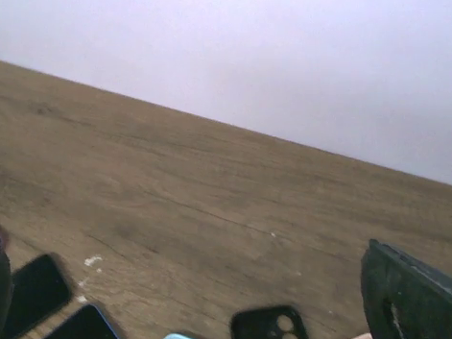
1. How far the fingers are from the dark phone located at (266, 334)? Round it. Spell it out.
Fourteen inches.
